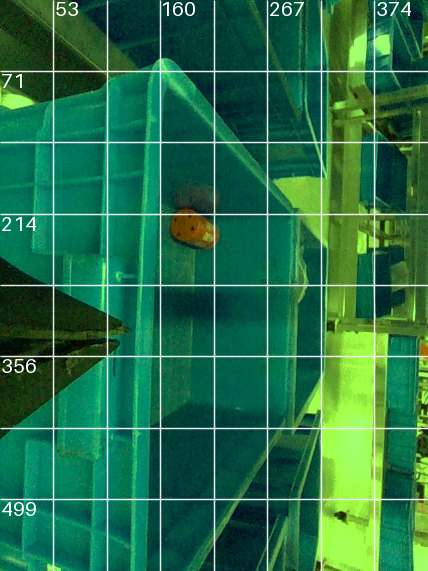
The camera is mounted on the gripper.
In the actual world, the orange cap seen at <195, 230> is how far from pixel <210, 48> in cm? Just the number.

21.1

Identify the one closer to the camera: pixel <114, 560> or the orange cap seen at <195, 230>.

pixel <114, 560>

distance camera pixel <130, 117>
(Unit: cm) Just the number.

20.9

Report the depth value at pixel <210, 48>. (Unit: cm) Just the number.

43.1

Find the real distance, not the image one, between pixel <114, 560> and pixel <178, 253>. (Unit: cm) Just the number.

42.7

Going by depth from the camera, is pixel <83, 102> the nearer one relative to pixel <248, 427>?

Yes

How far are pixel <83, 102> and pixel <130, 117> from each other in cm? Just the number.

3.9

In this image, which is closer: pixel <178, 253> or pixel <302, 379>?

pixel <178, 253>

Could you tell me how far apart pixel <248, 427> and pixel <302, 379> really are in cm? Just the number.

42.4

